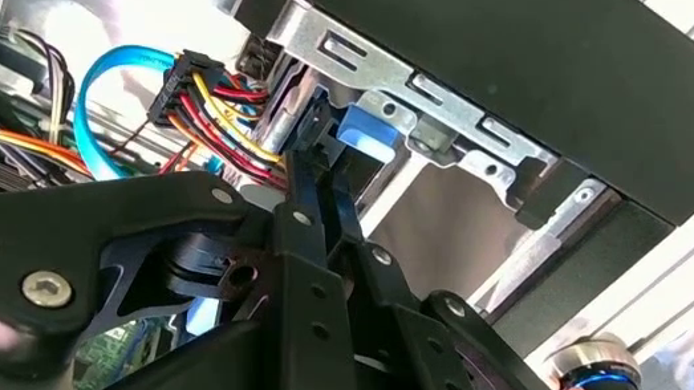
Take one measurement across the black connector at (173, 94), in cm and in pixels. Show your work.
Actual size ≈ 2.6 cm
Opposite edges: (149, 119), (210, 58)
Size in pixels = sqrt((210 - 149)^2 + (119 - 58)^2) = 86 px
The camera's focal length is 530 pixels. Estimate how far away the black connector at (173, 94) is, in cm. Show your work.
Depth = focal length * actual size / size in pixels = 530 * 2.6 / 86 = 16.0 cm
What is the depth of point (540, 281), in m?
0.153
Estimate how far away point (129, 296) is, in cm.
10.6
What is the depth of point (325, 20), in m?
0.120
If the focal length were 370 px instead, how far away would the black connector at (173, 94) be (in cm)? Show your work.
Depth = focal length * actual size / size in pixels = 370 * 2.6 / 86 = 11.2 cm
